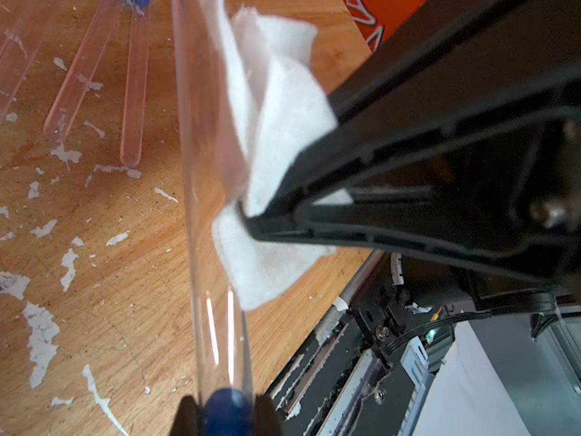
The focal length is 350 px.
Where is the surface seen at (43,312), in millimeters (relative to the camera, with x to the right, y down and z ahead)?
(-130, 46, 164)

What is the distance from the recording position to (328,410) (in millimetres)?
285

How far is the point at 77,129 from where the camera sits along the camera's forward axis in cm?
20.3

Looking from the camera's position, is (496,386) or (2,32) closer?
(2,32)

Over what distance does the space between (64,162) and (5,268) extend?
0.067 m

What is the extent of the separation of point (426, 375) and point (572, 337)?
555 mm

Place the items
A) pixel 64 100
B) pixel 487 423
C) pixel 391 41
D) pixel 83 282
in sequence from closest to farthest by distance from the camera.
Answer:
pixel 391 41
pixel 83 282
pixel 64 100
pixel 487 423

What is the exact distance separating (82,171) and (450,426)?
0.414 metres

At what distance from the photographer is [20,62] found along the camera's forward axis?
0.625ft

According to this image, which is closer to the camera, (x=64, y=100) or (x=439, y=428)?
(x=64, y=100)

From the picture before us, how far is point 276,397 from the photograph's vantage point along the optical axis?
254mm

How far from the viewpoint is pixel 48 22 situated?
0.689 ft

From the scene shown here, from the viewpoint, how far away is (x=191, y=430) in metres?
0.077

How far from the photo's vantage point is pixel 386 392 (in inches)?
13.26

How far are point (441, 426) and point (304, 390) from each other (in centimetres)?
18.7

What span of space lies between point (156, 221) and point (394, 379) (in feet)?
0.869

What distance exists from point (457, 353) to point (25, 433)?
17.33 inches

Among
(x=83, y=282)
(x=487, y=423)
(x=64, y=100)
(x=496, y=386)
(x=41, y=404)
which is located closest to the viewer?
(x=41, y=404)

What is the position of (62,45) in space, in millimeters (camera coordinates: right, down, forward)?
(-154, -110, 213)

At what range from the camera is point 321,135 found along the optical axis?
0.272 feet

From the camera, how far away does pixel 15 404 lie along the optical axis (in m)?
0.145

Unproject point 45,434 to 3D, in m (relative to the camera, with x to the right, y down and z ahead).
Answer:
(-0.118, 0.098, 0.150)

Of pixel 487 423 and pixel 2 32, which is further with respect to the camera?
pixel 487 423
